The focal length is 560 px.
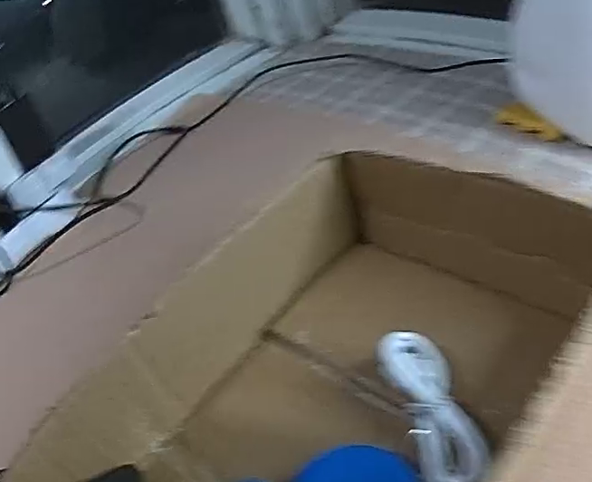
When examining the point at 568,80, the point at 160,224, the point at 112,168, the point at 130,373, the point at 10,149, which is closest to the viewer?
the point at 130,373

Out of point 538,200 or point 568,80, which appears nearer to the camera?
point 538,200

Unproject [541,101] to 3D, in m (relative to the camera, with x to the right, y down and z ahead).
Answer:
(0.164, -0.104, 0.359)

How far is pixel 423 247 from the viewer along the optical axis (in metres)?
0.296

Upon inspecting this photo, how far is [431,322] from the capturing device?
0.266 m

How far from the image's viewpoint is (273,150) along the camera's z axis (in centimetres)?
46.5

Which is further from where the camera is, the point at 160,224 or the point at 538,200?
the point at 160,224

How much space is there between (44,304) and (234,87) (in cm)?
32.0

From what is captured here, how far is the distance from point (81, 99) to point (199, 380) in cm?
43.9

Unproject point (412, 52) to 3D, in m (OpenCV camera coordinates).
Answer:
(0.110, -0.200, 0.555)

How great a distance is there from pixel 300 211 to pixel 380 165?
48 millimetres

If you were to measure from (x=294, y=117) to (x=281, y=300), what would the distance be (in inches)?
9.85

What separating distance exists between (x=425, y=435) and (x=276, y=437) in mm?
75

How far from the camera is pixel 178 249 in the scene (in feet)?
1.304

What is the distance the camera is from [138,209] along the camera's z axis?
466 millimetres

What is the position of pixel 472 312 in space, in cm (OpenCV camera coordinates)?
(8.6, 3.4, 26.2)

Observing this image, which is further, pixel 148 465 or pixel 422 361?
pixel 148 465

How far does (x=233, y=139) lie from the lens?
0.508m

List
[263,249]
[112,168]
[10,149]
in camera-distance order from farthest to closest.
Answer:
[112,168] → [10,149] → [263,249]

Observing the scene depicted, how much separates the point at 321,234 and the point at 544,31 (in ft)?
0.664

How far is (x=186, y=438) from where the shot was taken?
0.866 ft

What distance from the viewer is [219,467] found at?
244mm

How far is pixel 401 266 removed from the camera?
30.3cm
